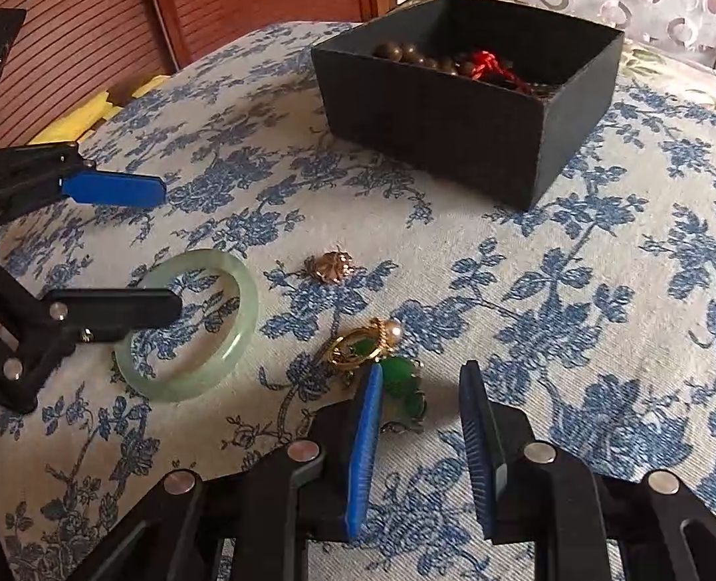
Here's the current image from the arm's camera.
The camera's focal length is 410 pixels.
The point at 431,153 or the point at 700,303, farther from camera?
point at 431,153
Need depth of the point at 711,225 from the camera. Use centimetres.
14.1
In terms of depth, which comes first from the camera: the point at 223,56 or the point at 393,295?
point at 393,295
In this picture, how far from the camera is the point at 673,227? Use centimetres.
14.6
